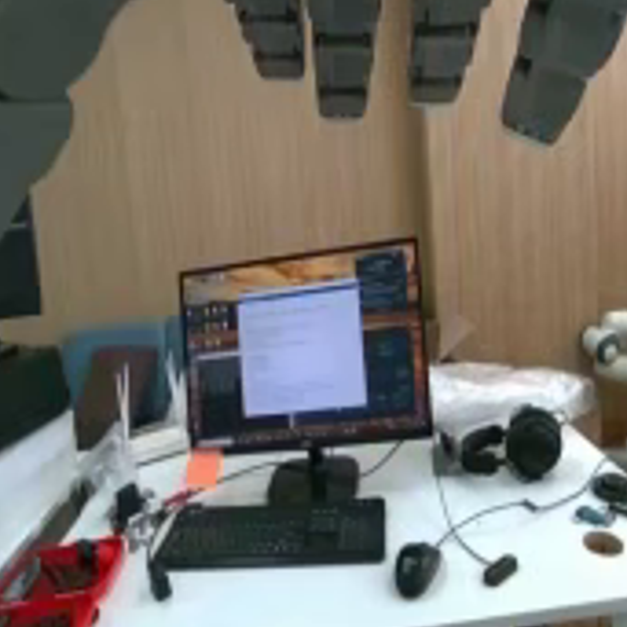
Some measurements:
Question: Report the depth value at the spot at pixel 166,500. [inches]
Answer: 45.3in.

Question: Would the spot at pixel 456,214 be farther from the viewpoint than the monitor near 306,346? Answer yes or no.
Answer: Yes.

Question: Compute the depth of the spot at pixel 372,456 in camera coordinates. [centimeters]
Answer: 121.5cm.

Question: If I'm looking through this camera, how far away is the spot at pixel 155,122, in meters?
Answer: 2.567m.

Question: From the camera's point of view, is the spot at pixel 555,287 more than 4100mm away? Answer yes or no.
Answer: No.

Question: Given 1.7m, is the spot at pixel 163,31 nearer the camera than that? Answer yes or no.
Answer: No.

